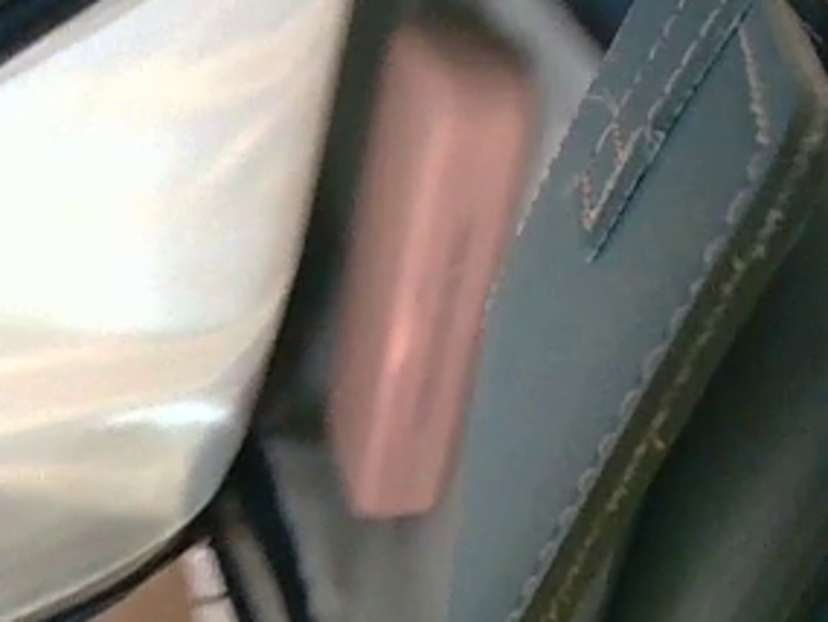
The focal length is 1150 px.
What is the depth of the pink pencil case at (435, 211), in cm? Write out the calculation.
Physical size ≈ 16.8 cm
Edges: (374, 519), (472, 29)
Apparent size = sqrt((472 - 374)^2 + (519 - 29)^2) = 500 px
Distance from the camera = focal length * physical size / apparent size = 1150 * 16.8 / 500 = 38.6 cm
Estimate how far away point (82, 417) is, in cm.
34.8
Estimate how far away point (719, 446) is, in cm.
8.7
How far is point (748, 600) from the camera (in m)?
0.087
